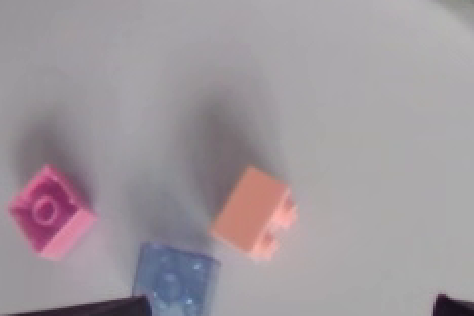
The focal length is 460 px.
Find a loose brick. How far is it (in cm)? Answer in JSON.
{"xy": [256, 211], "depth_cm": 17.8}
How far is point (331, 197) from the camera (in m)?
0.21
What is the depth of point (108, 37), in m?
0.24
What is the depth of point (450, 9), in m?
0.23
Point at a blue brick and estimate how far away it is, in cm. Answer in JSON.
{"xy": [175, 286], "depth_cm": 18.1}
